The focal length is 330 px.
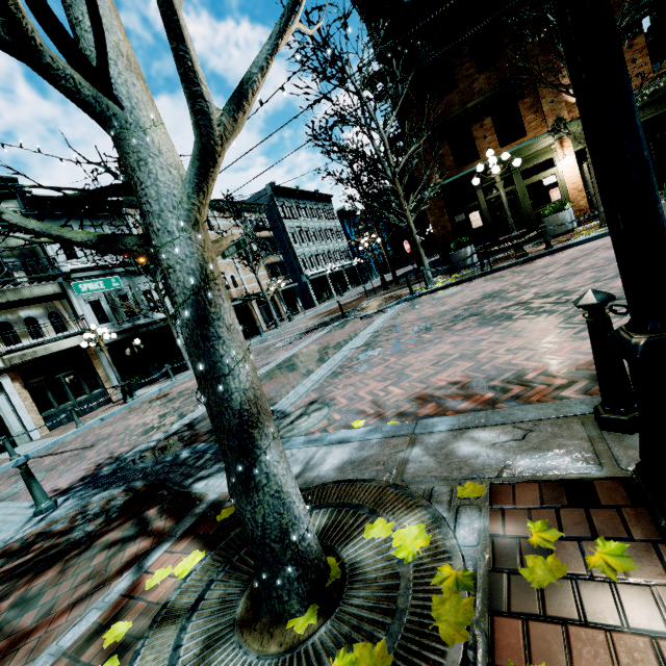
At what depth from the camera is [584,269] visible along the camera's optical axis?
7059mm

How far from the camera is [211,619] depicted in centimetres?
184

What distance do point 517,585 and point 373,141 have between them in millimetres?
14899

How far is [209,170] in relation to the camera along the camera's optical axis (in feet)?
5.41

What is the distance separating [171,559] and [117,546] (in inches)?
35.7

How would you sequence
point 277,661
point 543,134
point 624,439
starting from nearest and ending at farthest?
point 277,661 → point 624,439 → point 543,134

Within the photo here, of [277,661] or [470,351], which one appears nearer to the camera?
[277,661]

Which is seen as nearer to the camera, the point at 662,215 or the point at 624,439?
the point at 662,215

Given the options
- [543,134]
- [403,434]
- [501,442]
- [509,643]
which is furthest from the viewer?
[543,134]

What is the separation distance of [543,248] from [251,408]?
13232 mm

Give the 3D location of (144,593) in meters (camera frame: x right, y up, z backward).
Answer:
(-1.32, -1.82, -2.32)

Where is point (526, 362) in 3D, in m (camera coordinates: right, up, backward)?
(2.20, -0.34, -3.80)

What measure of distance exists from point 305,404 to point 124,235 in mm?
3987

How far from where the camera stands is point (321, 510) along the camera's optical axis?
7.86 feet

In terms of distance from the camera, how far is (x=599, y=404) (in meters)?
2.19

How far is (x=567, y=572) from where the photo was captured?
4.69 feet

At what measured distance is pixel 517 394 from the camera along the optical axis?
3203mm

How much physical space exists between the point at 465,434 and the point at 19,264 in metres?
21.5

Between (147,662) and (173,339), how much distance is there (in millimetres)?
22260

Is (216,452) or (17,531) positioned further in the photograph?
(17,531)

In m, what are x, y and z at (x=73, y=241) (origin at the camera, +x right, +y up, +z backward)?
(-1.59, 0.56, -2.03)

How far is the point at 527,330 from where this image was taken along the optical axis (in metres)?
4.80

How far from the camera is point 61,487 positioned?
20.1 ft
